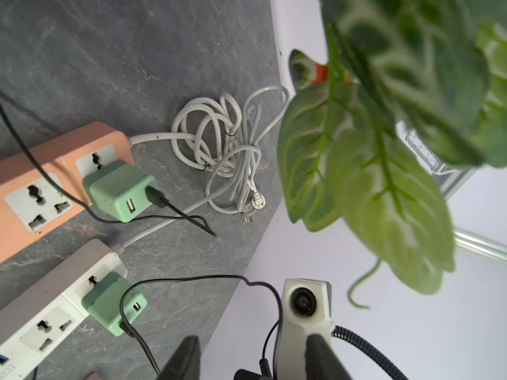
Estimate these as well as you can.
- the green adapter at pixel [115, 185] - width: 5.2 cm.
